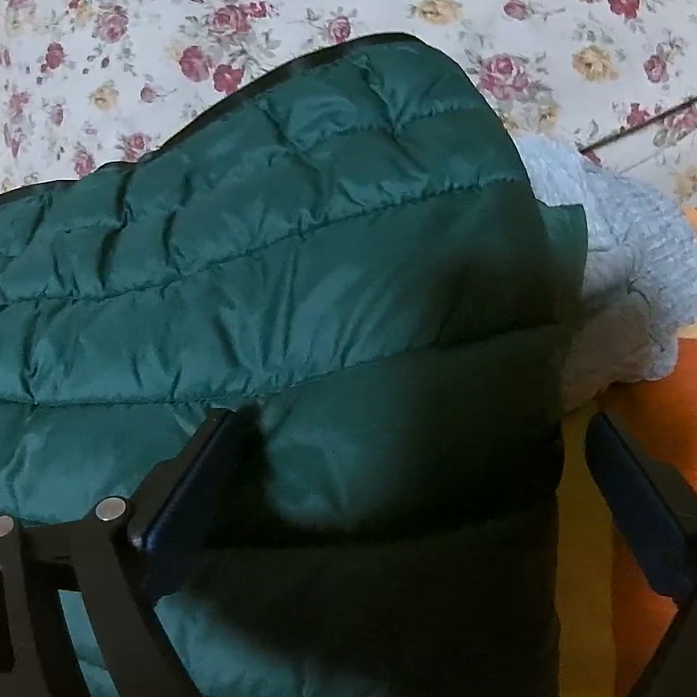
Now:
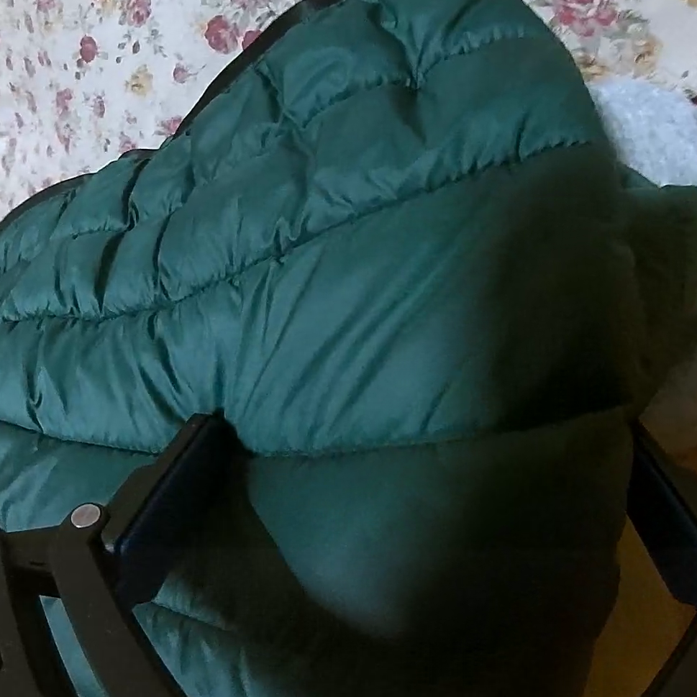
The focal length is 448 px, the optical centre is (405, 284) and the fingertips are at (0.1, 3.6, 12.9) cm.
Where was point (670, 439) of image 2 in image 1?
[574, 383]
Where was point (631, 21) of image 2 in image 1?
[539, 90]
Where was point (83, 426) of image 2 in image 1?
[82, 388]
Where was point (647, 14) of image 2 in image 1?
[552, 85]
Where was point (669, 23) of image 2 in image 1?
[568, 92]
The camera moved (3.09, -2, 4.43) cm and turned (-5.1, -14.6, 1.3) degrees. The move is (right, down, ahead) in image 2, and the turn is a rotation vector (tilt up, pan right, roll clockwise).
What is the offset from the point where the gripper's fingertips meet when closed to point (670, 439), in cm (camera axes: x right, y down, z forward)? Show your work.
Same point in image 1: (574, 383)
Lens distortion: too large to triangulate
Depth by eye ≈ 11.1 cm
Right of the camera ≈ 7.9 cm
Down from the camera ≈ 4.7 cm
From the fingertips = (right, down, depth) − fingertips = (7.9, 4.7, 11.1) − (0.1, 3.6, 12.9) = (7.8, 1.1, -1.8) cm
Between the fingers? no
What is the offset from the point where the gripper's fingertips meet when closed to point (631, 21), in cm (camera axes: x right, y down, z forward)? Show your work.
Same point in image 1: (539, 90)
Lens distortion: too large to triangulate
Depth by eye ≈ 15.1 cm
Right of the camera ≈ 9.8 cm
Down from the camera ≈ -11.4 cm
From the fingertips = (right, down, depth) − fingertips = (9.8, -11.4, 15.1) − (0.1, 3.6, 12.9) = (9.7, -15.0, 2.2) cm
Between the fingers? no
